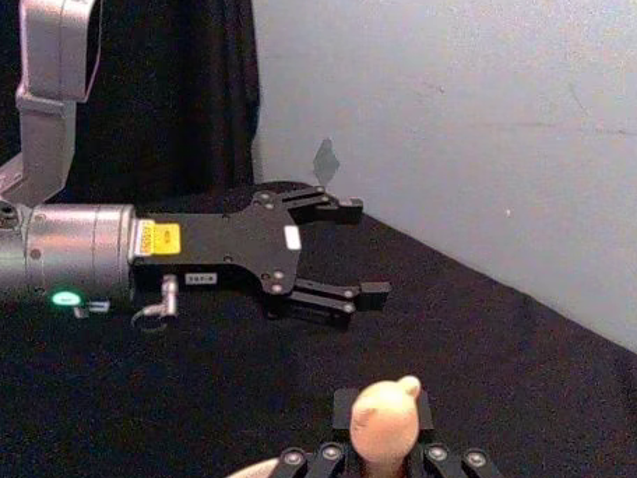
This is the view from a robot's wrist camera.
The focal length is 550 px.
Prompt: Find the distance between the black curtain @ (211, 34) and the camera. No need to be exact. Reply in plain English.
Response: It's about 35 inches away.

